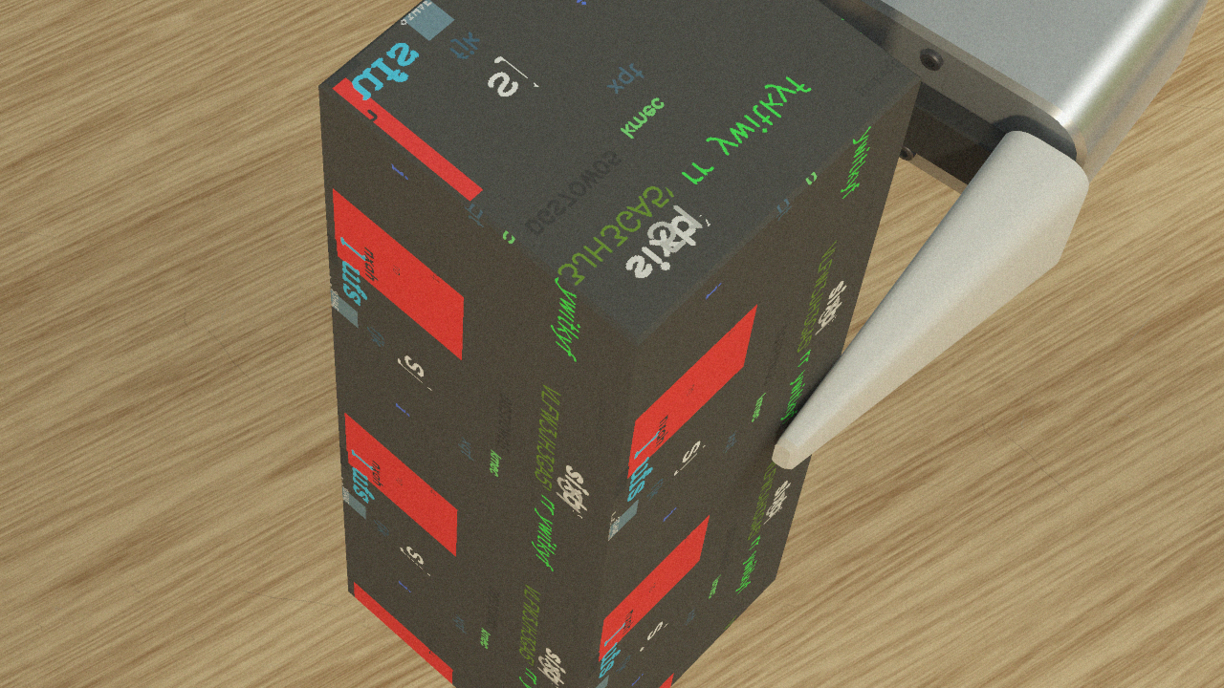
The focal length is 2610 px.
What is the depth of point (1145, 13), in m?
0.53
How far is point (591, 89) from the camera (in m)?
0.42
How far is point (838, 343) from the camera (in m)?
0.50
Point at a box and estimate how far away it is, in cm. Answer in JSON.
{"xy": [590, 314], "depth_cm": 40.2}
